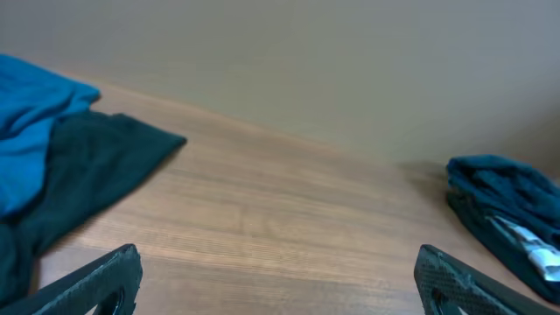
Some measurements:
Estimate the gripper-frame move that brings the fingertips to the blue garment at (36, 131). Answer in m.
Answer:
left 0.279 m, down 0.042 m, forward 0.230 m
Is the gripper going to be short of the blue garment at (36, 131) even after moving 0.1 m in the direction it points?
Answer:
yes
